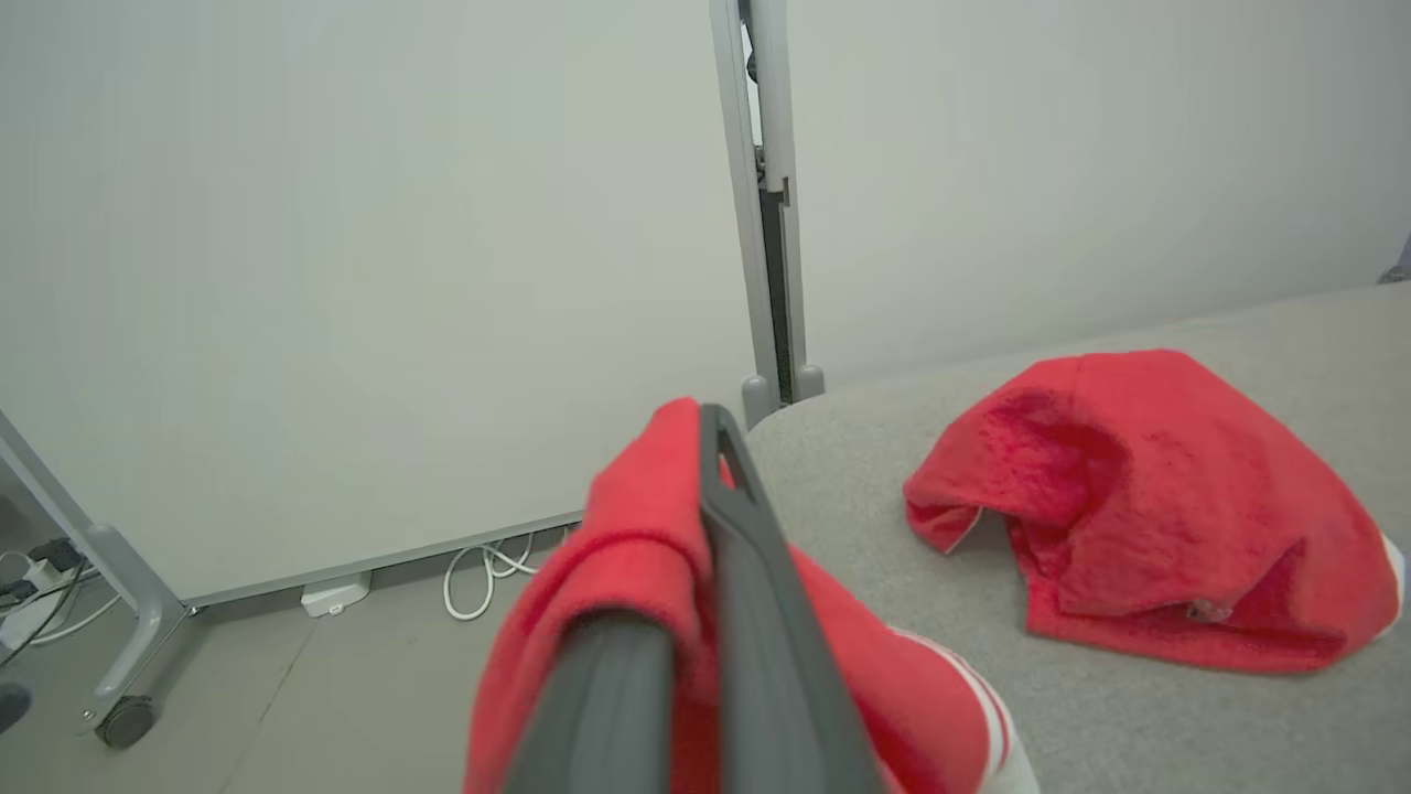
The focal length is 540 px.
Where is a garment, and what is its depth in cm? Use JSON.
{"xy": [1207, 558], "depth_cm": 20.6}
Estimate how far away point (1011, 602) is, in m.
0.266
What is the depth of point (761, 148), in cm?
63.5
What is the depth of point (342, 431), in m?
0.704
